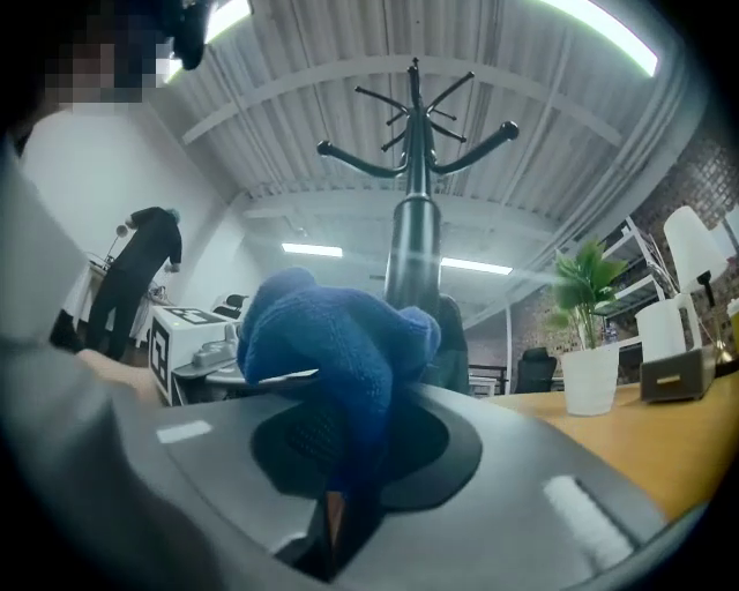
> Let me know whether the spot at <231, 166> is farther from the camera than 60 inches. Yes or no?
Yes.
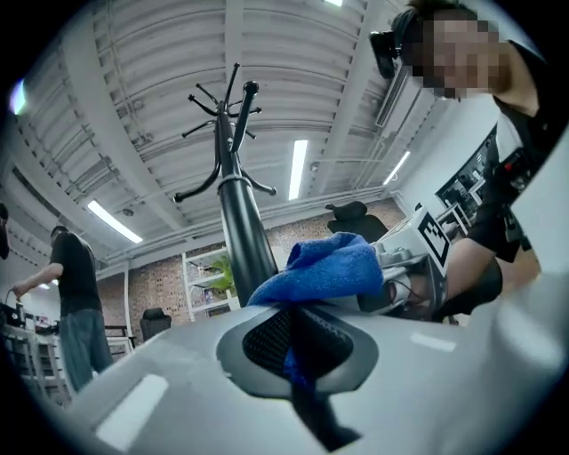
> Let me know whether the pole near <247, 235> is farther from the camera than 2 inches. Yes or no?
Yes.
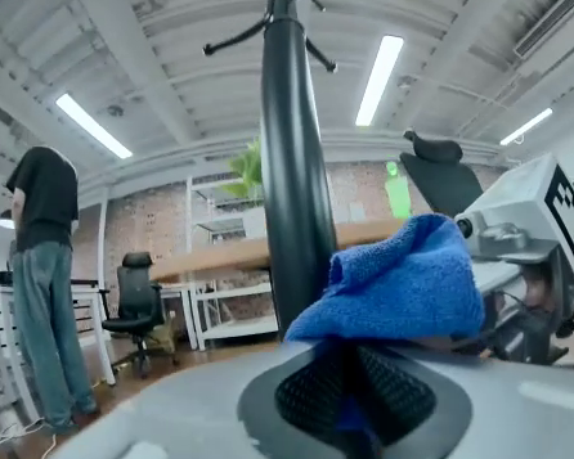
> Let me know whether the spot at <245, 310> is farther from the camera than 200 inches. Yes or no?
No.
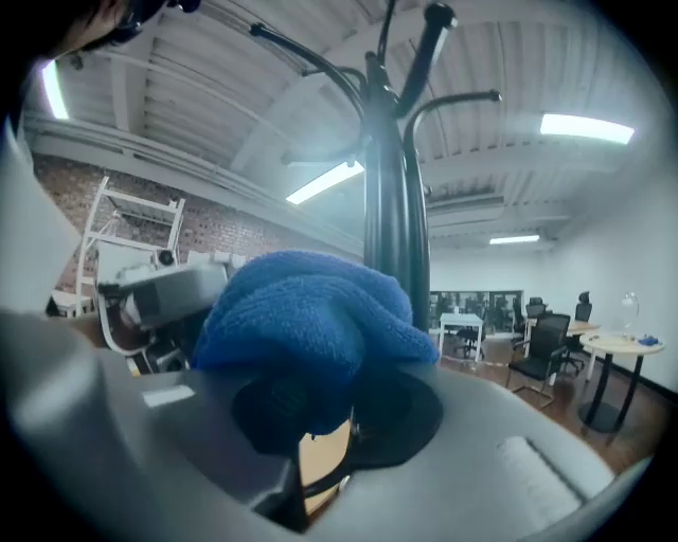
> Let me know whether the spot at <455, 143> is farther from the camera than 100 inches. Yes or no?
No.
